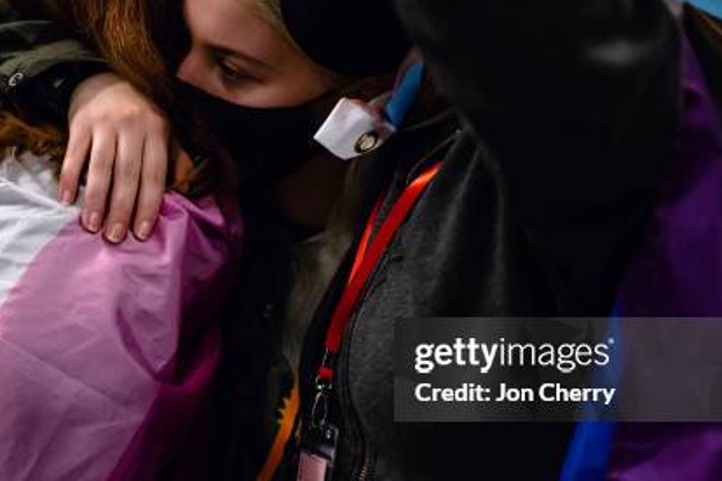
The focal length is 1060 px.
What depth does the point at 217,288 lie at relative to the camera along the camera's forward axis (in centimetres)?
108

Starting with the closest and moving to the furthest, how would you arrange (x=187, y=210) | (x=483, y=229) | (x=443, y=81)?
(x=443, y=81) < (x=483, y=229) < (x=187, y=210)

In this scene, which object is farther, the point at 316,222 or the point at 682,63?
the point at 316,222

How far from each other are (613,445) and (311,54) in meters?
0.46

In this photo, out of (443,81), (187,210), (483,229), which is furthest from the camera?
(187,210)

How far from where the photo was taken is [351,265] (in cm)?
103

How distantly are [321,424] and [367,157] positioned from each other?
28 centimetres

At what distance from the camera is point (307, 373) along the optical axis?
3.35ft

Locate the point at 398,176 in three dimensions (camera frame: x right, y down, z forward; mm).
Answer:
(35, -60, 1007)

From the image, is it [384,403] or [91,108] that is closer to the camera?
[384,403]

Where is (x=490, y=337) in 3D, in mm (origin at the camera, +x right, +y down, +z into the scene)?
(106, 79, 867)

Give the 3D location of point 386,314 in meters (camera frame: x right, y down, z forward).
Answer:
(0.02, 0.07, 0.93)

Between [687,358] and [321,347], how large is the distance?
36cm

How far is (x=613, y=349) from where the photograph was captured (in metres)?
0.81

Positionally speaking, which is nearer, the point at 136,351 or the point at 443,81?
the point at 443,81

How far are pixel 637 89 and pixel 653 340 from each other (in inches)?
8.6

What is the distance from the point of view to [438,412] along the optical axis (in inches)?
35.0

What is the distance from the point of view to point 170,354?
983 mm

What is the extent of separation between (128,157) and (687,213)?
0.56 metres

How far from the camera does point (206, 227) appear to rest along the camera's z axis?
1.07m

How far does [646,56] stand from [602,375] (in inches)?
10.8

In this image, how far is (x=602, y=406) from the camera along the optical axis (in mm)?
826

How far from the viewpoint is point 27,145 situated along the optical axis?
1092 millimetres
